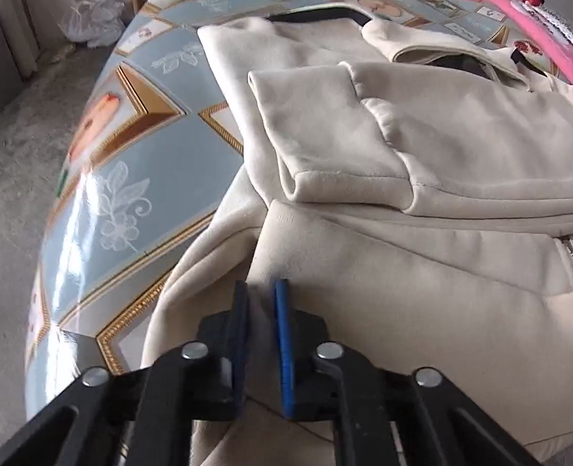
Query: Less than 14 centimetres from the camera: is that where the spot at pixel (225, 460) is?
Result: yes
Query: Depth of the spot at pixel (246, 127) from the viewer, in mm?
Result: 173 millimetres
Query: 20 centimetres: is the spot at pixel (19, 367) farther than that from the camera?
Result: yes
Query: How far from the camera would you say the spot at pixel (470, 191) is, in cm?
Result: 16.0 centimetres
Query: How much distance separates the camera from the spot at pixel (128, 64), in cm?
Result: 23.8 centimetres
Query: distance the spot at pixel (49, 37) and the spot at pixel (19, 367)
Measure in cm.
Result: 145.8 centimetres
